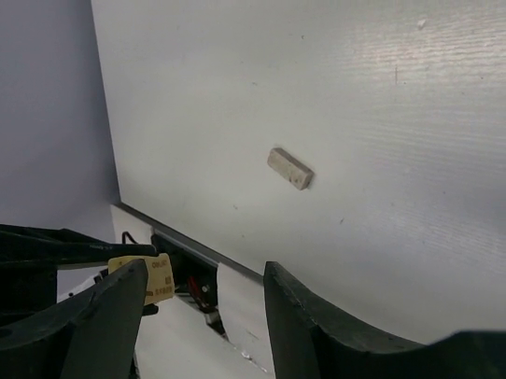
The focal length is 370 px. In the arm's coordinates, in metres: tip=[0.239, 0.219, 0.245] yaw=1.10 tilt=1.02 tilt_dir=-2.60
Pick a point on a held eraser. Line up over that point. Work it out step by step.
Held eraser: at (153, 275)
Spot straight below the gripper: (457, 178)
Offset right in the image ~ -0.021 m
Offset up in the image ~ -0.010 m
Image right, in the arm's axes = (cos(yaw), sin(yaw)) = (cos(1.10), sin(1.10)) = (0.454, 0.891)
Image up, in the arm's axes = (-sin(yaw), cos(yaw)) = (-0.891, 0.454)
Move = offset right * image right + offset up * image up = -0.021 * (0.454, 0.891) + (-0.010) * (-0.891, 0.454) = (-0.001, -0.023) m
New position = tip + move = (0.239, 0.219) + (-0.001, -0.023) = (0.238, 0.196) m
Distance to move = sqrt((-0.001)**2 + (-0.023)**2) = 0.023 m
Lined up to begin with (within 0.02 m)? 0.023 >= 0.02, so no
